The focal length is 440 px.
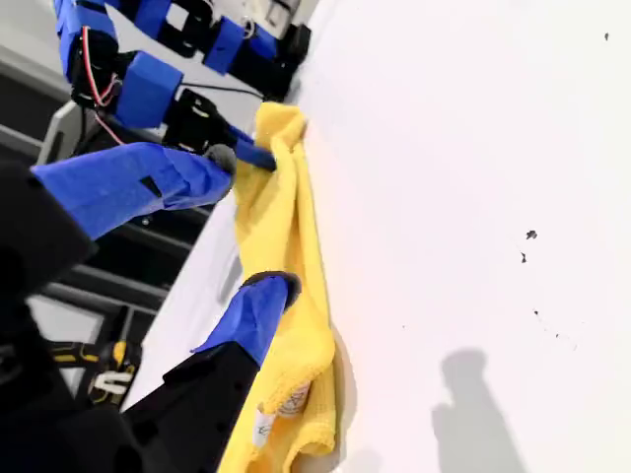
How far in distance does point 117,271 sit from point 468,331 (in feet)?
5.149

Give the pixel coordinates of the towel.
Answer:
(301,340)

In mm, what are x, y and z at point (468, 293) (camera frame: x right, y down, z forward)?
(58, 22, 174)

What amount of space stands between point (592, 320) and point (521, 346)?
0.077ft

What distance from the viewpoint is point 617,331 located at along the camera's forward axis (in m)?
0.121

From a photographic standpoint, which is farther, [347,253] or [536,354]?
[347,253]

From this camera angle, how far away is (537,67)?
0.187 meters

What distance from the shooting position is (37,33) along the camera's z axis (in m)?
1.694

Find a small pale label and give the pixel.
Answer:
(287, 402)

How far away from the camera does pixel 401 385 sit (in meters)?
0.185

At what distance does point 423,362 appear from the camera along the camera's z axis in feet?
0.588

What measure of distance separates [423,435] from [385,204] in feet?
0.418

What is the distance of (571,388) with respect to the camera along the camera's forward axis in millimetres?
125

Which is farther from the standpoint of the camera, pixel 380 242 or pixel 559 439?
pixel 380 242

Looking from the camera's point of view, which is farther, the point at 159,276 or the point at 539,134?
the point at 159,276

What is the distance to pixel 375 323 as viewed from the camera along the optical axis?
0.715 feet

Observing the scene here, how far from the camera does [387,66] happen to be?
33.1 centimetres

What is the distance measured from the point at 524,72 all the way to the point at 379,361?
0.468 feet

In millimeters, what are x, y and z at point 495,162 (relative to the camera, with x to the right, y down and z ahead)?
(75, -31, 188)
